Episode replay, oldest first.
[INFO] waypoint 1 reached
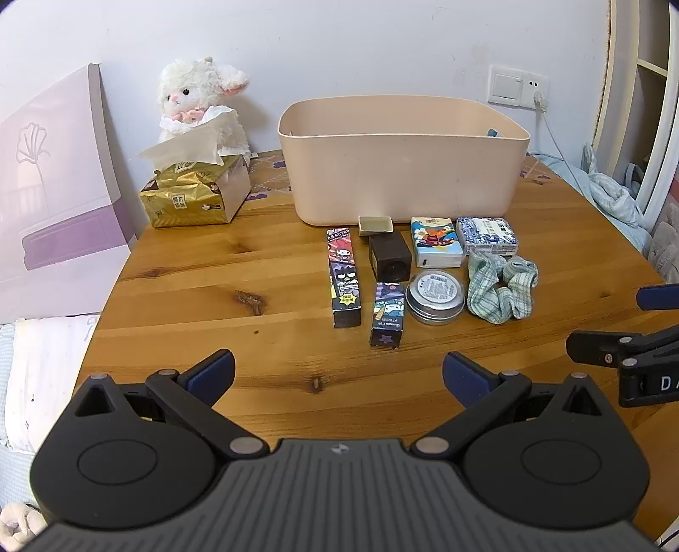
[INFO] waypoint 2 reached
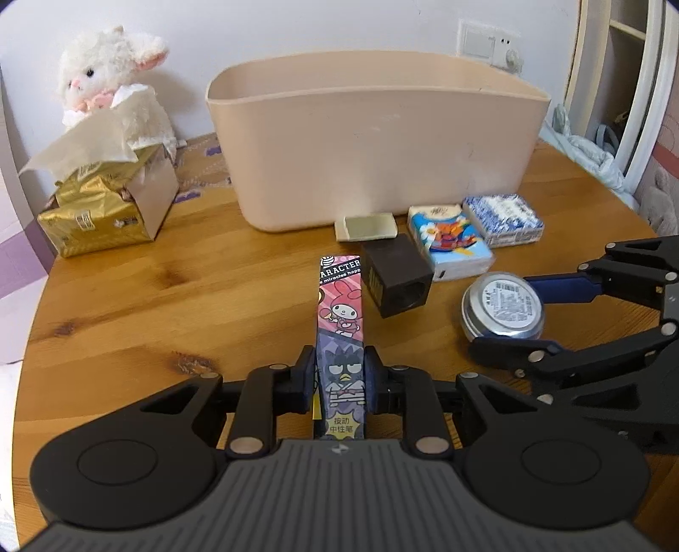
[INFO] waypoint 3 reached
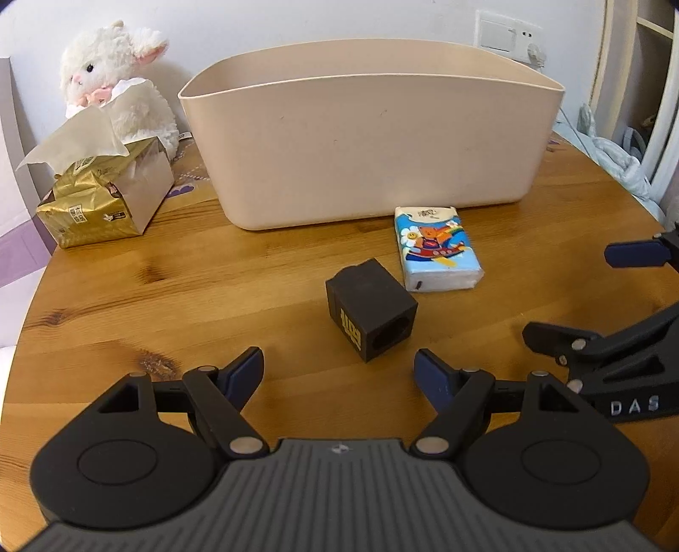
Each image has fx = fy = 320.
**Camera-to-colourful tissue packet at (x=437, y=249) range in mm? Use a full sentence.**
The z-distance from the camera to the colourful tissue packet at (x=437, y=249) is 193 millimetres.

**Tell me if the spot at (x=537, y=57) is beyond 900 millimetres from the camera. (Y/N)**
N.

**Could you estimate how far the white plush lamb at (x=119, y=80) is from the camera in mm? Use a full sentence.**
From the lens, the white plush lamb at (x=119, y=80) is about 252 millimetres away.

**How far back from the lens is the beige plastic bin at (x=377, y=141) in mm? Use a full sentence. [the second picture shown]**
The depth at the beige plastic bin at (x=377, y=141) is 196 millimetres.

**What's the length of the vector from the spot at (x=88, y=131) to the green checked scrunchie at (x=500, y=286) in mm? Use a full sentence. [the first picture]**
The segment joining the spot at (x=88, y=131) and the green checked scrunchie at (x=500, y=286) has a length of 694 millimetres.

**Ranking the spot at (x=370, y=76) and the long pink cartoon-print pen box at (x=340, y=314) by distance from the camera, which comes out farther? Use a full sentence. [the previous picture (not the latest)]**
As for the spot at (x=370, y=76) and the long pink cartoon-print pen box at (x=340, y=314), the farther away is the spot at (x=370, y=76).

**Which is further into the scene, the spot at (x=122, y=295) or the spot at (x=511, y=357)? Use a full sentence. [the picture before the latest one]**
Of the spot at (x=122, y=295) and the spot at (x=511, y=357), the one farther from the camera is the spot at (x=122, y=295).

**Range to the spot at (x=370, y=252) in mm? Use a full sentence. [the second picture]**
From the lens, the spot at (x=370, y=252) is about 195 millimetres away.

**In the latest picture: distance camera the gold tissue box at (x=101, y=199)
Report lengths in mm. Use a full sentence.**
The distance between the lens and the gold tissue box at (x=101, y=199) is 220 millimetres.

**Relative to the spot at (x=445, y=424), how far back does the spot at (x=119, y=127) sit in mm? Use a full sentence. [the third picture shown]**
How much farther the spot at (x=119, y=127) is than the spot at (x=445, y=424) from the camera: 205 millimetres.

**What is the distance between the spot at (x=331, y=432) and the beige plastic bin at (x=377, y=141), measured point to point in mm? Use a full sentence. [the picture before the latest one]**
The actual distance between the spot at (x=331, y=432) and the beige plastic bin at (x=377, y=141) is close to 175 millimetres.

